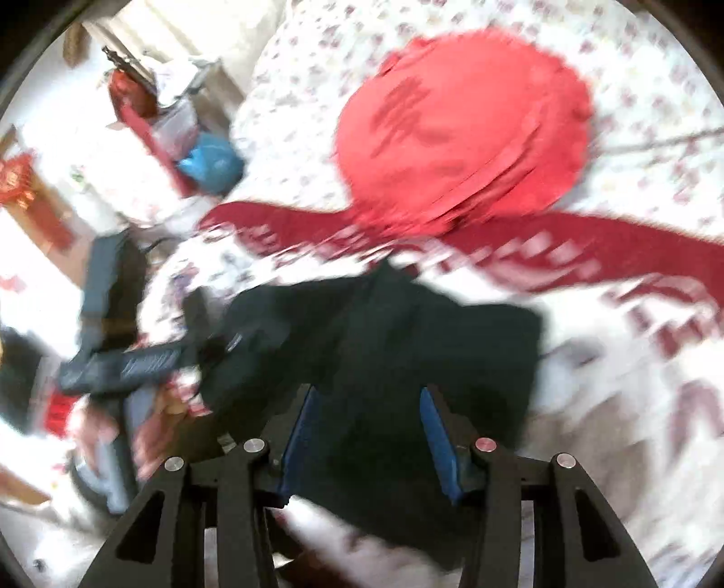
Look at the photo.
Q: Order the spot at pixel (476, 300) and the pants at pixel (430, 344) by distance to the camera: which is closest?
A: the pants at pixel (430, 344)
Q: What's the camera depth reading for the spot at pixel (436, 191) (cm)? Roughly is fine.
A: 29 centimeters
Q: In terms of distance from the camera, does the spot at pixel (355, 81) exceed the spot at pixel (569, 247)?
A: yes
